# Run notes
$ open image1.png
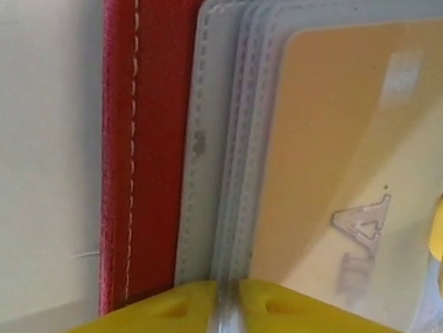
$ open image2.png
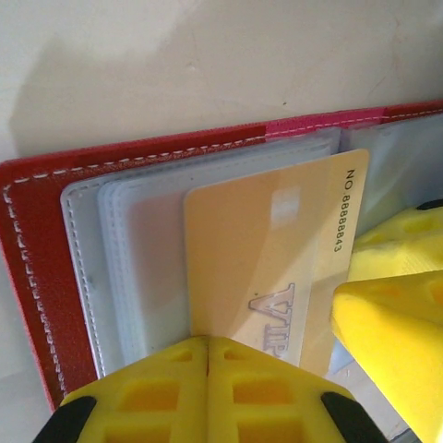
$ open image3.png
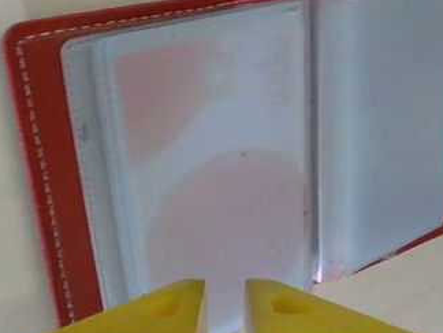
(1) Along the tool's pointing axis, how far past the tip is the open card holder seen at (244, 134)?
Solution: 0.059m.
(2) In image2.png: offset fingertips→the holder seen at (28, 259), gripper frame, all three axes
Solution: 0.034m to the left, 0.036m up and 0.012m back.
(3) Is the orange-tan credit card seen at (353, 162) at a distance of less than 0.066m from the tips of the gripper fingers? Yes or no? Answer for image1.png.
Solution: Yes.
